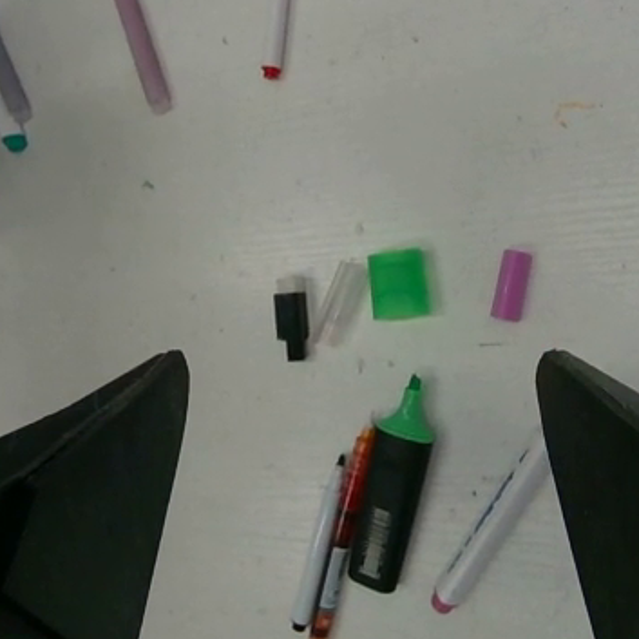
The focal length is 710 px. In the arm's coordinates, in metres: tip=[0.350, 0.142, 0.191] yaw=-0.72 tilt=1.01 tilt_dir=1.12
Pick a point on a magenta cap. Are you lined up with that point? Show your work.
Magenta cap: at (507, 306)
Spot straight below the gripper: (525, 323)
Error right in the image ≈ -0.005 m
Error up in the image ≈ 0.007 m
Image right, in the arm's axes = (cos(yaw), sin(yaw)) = (cos(-0.72), sin(-0.72)) = (0.752, -0.659)
Image up, in the arm's axes = (-sin(yaw), cos(yaw)) = (0.659, 0.752)
Move = error right * image right + error up * image up = -0.005 * (0.752, -0.659) + 0.007 * (0.659, 0.752) = (0.001, 0.009) m
Goal = tip + move = (0.350, 0.142) + (0.001, 0.009) = (0.351, 0.151) m
Distance to move = sqrt(0.001^2 + 0.009^2) = 0.009 m
Lined up (within 0.02 m)? 0.009 < 0.02, so yes
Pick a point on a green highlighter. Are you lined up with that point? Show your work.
Green highlighter: at (402, 440)
Spot straight below the gripper: (525, 323)
Error right in the image ≈ -0.052 m
Error up in the image ≈ -0.052 m
Image right, in the arm's axes = (cos(yaw), sin(yaw)) = (cos(-0.72), sin(-0.72)) = (0.752, -0.659)
Image up, in the arm's axes = (-sin(yaw), cos(yaw)) = (0.659, 0.752)
Move = error right * image right + error up * image up = -0.052 * (0.752, -0.659) + (-0.052) * (0.659, 0.752) = (-0.073, -0.005) m
Goal = tip + move = (0.350, 0.142) + (-0.073, -0.005) = (0.277, 0.137) m
Distance to move = sqrt((-0.073)^2 + (-0.005)^2) = 0.073 m
Lined up (within 0.02 m)? 0.073 >= 0.02, so no
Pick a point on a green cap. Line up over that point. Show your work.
Green cap: at (399, 288)
Spot straight below the gripper: (525, 323)
Error right in the image ≈ -0.055 m
Error up in the image ≈ 0.016 m
Image right, in the arm's axes = (cos(yaw), sin(yaw)) = (cos(-0.72), sin(-0.72)) = (0.752, -0.659)
Image up, in the arm's axes = (-sin(yaw), cos(yaw)) = (0.659, 0.752)
Move = error right * image right + error up * image up = -0.055 * (0.752, -0.659) + 0.016 * (0.659, 0.752) = (-0.031, 0.048) m
Goal = tip + move = (0.350, 0.142) + (-0.031, 0.048) = (0.319, 0.190) m
Distance to move = sqrt((-0.031)^2 + 0.048^2) = 0.057 m
Already lined up (within 0.02 m)? 0.057 >= 0.02, so no
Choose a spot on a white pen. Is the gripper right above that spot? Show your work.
White pen: at (323, 533)
Spot straight below the gripper: (525, 323)
Error right in the image ≈ -0.098 m
Error up in the image ≈ -0.101 m
Image right, in the arm's axes = (cos(yaw), sin(yaw)) = (cos(-0.72), sin(-0.72)) = (0.752, -0.659)
Image up, in the arm's axes = (-sin(yaw), cos(yaw)) = (0.659, 0.752)
Move = error right * image right + error up * image up = -0.098 * (0.752, -0.659) + (-0.101) * (0.659, 0.752) = (-0.140, -0.011) m
Goal = tip + move = (0.350, 0.142) + (-0.140, -0.011) = (0.210, 0.131) m
Distance to move = sqrt((-0.140)^2 + (-0.011)^2) = 0.140 m
Lined up (within 0.02 m)? 0.140 >= 0.02, so no
